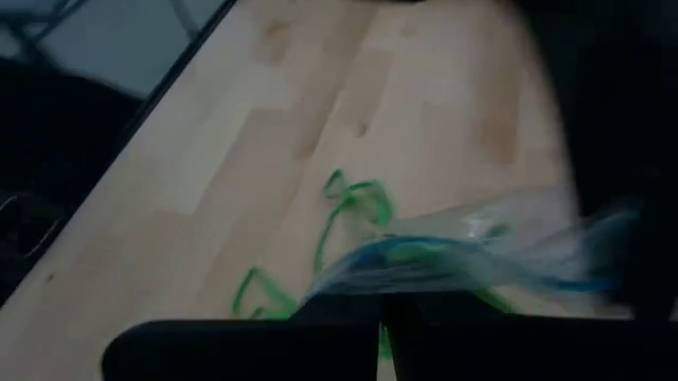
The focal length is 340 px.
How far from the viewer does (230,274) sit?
27.1cm

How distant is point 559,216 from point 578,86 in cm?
23.7

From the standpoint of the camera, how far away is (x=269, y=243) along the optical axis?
280 mm

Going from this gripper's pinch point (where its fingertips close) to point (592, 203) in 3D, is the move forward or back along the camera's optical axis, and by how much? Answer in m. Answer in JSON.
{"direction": "back", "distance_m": 0.045}

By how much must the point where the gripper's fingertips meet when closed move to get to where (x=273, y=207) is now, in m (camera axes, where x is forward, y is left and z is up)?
(0.188, 0.070, 0.005)

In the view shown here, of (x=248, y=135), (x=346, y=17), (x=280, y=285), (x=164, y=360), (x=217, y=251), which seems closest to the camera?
(x=164, y=360)

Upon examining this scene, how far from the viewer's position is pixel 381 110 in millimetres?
338

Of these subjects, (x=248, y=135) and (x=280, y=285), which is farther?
(x=248, y=135)

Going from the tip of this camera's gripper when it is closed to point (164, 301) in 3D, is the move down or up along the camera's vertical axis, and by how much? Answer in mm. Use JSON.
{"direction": "down", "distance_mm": 67}

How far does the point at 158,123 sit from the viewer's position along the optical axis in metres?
0.372

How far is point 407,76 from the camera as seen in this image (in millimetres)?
357

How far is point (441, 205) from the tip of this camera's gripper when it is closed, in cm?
18.1

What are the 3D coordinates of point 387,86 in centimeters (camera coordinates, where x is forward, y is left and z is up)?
(35.3, -4.5, 10.9)

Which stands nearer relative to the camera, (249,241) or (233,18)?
(249,241)

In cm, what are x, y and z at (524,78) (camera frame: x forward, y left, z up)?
(33.4, -17.8, 11.1)

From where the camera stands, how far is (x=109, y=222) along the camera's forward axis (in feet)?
1.023

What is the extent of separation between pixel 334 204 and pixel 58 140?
32.5 cm

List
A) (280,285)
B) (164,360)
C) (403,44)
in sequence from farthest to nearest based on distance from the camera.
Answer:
(403,44), (280,285), (164,360)

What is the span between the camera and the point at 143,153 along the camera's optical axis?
35.1 cm

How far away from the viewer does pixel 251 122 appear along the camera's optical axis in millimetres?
354

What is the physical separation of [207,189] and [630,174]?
31.2cm

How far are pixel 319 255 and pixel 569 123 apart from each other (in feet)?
0.734

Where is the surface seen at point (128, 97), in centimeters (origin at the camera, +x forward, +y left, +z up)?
(40.1, 25.3, 11.1)

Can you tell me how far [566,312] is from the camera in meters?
0.228

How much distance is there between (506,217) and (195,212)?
0.262 meters

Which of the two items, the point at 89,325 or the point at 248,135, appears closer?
the point at 89,325

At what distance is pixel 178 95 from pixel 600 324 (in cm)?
43.4
